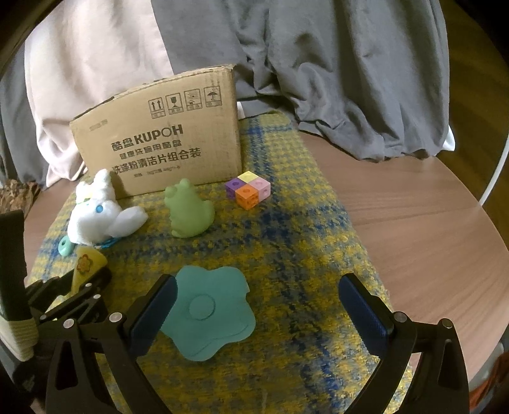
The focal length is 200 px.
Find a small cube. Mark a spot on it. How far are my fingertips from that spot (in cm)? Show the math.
Where the fingertips would meet: pixel (258, 272), depth ≈ 12.9 cm
Small cube: pixel (246, 196), depth ≈ 21.6 cm
Ahead = object depth − fingertip depth = 21.6 − 12.9 = 8.7 cm
Right of the fingertips ≈ -1.2 cm
Down from the fingertips ≈ -6.1 cm
Distance = √(ahead² + right² + down²) = √(8.7² + (-1.2)² + (-6.1)²) = 10.7 cm
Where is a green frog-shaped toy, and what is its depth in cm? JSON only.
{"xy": [191, 214], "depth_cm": 19.5}
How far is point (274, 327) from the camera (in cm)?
13.5
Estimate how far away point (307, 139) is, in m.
0.37
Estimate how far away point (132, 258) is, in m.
0.18
